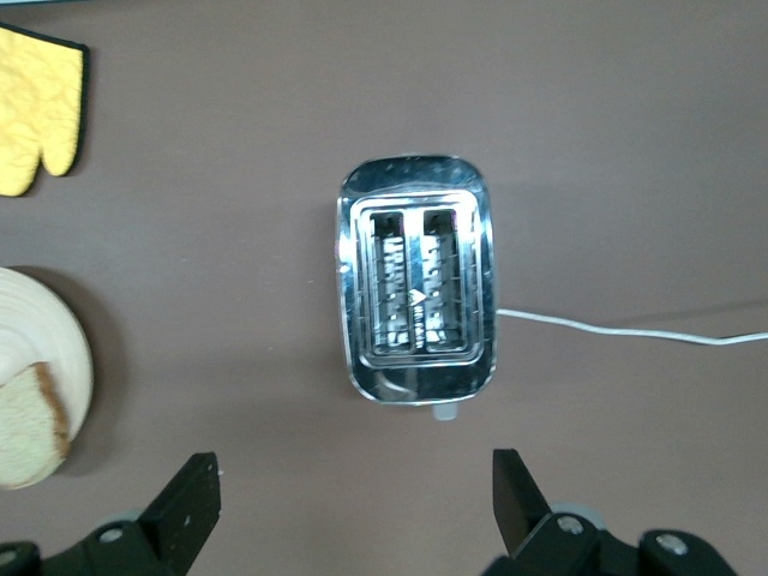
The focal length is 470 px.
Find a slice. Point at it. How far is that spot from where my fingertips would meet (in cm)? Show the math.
Where the fingertips would meet: at (356, 458), depth ≈ 16.4 cm
Slice: at (33, 414), depth ≈ 62.2 cm
Ahead = object depth - fingertip depth = 62.2 - 16.4 = 45.8 cm
Right of the fingertips ≈ -46.8 cm
Down from the fingertips ≈ 10.9 cm
Straight-line distance = sqrt(ahead^2 + right^2 + down^2) = sqrt(45.8^2 + (-46.8)^2 + 10.9^2) = 66.4 cm
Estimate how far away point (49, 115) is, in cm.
62.9
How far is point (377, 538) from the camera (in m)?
0.65
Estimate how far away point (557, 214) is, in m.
0.63
